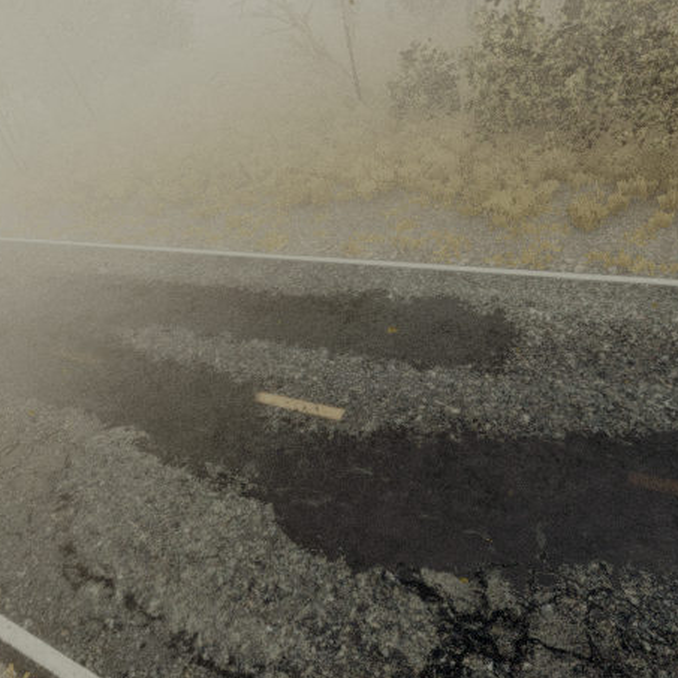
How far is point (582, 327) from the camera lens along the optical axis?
702cm

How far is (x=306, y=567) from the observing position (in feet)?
18.4

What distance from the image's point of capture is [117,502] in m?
6.83

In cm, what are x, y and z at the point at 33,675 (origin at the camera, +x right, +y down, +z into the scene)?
(-330, 359, 570)

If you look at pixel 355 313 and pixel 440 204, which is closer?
pixel 355 313

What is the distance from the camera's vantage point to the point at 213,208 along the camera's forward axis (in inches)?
510

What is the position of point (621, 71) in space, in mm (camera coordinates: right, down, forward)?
(5758, -5467, 9073)

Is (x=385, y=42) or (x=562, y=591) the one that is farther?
(x=385, y=42)

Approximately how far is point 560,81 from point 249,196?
27.5 feet

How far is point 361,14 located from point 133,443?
102ft

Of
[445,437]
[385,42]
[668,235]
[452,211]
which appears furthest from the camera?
[385,42]

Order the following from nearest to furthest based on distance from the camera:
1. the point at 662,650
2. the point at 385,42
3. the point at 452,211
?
the point at 662,650, the point at 452,211, the point at 385,42

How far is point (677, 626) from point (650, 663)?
42cm

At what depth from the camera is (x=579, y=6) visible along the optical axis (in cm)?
1048

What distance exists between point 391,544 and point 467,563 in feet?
2.70

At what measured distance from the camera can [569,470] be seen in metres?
5.57

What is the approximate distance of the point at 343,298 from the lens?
8787 mm

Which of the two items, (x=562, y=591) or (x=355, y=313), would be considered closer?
(x=562, y=591)

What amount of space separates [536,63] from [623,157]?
280 centimetres

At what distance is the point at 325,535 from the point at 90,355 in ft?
19.8

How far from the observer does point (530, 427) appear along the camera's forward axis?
239 inches

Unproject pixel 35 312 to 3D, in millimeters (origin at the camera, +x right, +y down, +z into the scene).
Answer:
(-6840, -672, 10937)

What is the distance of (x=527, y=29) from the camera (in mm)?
8959
